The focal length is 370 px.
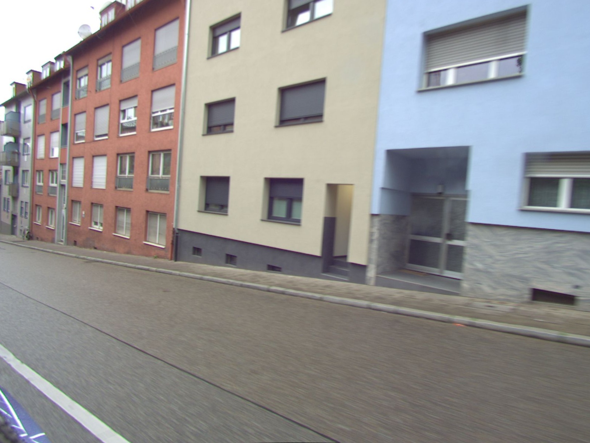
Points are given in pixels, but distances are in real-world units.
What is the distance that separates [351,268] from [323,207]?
1822 millimetres

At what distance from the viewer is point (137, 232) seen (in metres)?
17.9

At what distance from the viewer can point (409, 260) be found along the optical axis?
1016 cm

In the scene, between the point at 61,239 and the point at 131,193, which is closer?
the point at 131,193

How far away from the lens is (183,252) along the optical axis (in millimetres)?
15004

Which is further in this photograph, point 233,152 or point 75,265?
point 75,265

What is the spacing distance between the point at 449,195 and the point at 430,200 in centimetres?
53

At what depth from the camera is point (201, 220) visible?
14.0 m

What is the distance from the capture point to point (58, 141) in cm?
2659

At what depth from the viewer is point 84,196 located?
74.9 ft

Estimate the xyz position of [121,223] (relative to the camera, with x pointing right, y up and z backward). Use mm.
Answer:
(-9157, -132, -19570)

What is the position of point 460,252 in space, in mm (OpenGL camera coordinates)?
(4177, -763, -9256)

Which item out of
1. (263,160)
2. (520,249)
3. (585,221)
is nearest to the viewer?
(585,221)

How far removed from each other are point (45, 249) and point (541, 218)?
92.2 ft

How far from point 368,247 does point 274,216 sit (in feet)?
13.0

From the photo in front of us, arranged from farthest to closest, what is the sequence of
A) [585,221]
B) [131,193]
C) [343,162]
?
1. [131,193]
2. [343,162]
3. [585,221]

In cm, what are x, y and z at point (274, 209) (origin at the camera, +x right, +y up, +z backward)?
(-68, 39, -1207)

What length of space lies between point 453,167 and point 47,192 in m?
29.6

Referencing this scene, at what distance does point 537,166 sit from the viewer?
6912 mm

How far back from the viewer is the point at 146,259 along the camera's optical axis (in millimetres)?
17229

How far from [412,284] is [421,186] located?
2.76m

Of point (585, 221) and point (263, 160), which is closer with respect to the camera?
point (585, 221)

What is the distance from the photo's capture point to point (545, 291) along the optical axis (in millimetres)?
6808
